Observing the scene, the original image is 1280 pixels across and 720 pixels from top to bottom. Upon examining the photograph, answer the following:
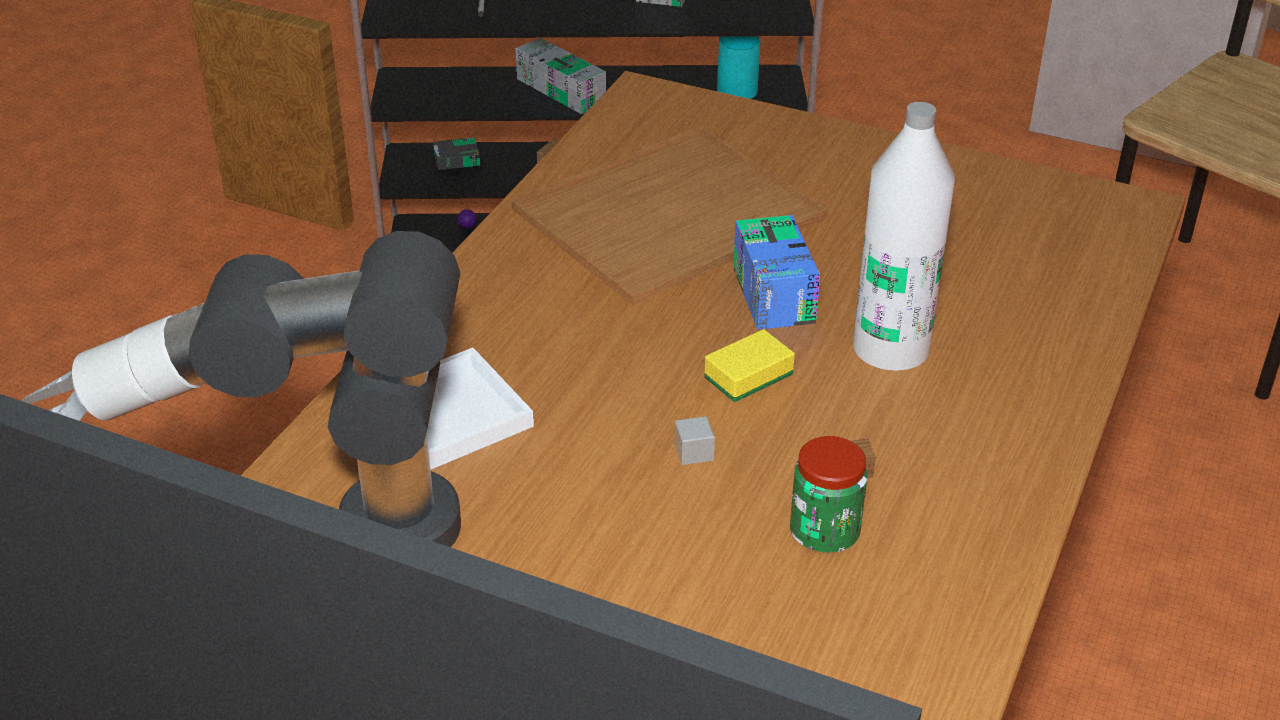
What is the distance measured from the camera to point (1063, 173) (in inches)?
85.65

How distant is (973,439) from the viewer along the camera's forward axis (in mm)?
1758

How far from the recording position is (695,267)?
1.98m

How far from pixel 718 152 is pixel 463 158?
4.493ft

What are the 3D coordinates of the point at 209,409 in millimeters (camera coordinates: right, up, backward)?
(-831, -96, -3165)

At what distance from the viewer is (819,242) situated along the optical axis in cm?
204.7

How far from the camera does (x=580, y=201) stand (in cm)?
211.2

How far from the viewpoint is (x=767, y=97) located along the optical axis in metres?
3.36

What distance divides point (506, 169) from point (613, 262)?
5.025 feet

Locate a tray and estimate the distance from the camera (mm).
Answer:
[471,409], 1789 mm

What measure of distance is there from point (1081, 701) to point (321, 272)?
1.81 m

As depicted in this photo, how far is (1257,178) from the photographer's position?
298.1cm

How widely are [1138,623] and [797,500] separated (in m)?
1.37

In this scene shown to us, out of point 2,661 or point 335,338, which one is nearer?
point 2,661

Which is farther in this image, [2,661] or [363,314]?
[363,314]

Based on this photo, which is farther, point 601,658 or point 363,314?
point 363,314

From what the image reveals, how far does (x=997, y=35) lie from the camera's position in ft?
14.38

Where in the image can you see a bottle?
(904, 246)

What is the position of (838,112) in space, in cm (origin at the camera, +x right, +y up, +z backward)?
(49.2, 61.3, -406.1)
